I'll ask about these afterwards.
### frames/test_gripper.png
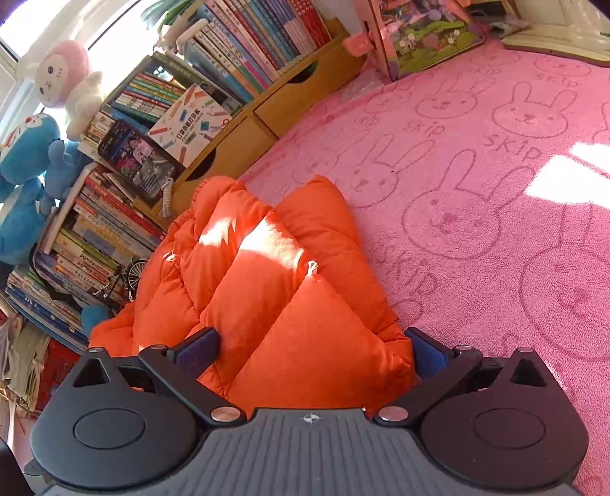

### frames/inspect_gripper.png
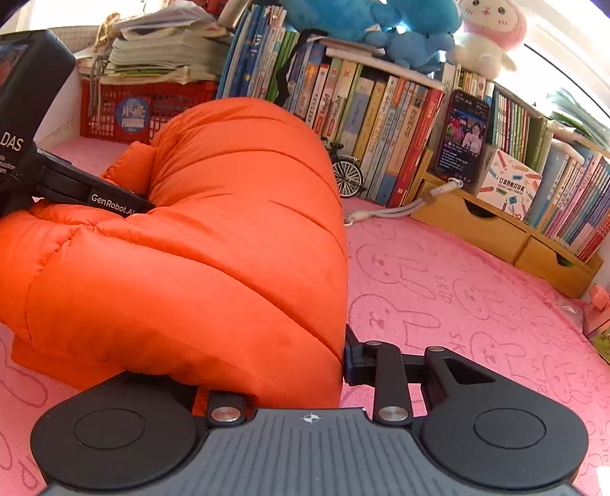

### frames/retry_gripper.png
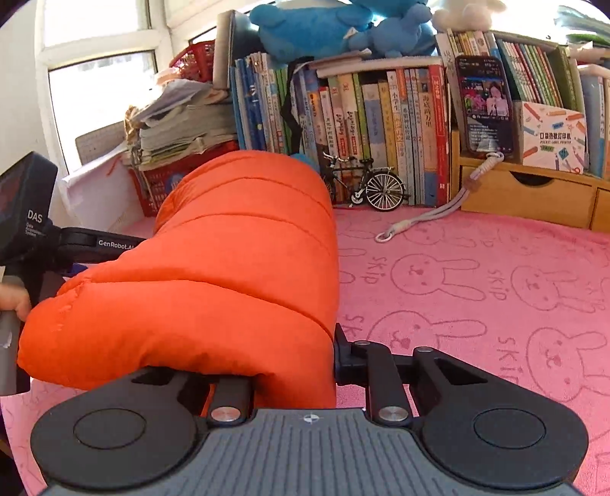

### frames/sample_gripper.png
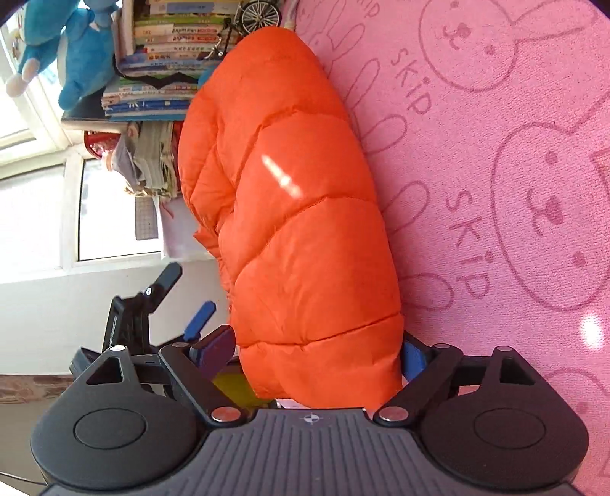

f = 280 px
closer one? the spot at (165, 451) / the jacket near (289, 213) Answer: The spot at (165, 451)
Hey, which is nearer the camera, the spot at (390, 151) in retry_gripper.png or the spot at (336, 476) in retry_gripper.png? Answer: The spot at (336, 476) in retry_gripper.png
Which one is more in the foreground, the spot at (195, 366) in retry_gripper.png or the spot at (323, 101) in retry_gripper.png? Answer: The spot at (195, 366) in retry_gripper.png
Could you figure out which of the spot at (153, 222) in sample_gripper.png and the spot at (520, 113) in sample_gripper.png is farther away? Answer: The spot at (153, 222) in sample_gripper.png
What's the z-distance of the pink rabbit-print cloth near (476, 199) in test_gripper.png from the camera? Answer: About 17.0 centimeters
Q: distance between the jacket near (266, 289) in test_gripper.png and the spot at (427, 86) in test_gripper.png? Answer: About 33.4 centimeters
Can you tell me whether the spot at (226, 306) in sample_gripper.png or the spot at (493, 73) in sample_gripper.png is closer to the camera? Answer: The spot at (493, 73) in sample_gripper.png
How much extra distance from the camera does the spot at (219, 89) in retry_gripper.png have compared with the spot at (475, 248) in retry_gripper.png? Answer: About 8.0 centimeters
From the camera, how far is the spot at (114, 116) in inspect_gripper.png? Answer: About 43.0 centimeters
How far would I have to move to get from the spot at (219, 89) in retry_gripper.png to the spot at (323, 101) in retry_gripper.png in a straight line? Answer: About 18.1 centimeters
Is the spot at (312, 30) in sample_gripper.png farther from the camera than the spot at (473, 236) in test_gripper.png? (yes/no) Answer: Yes
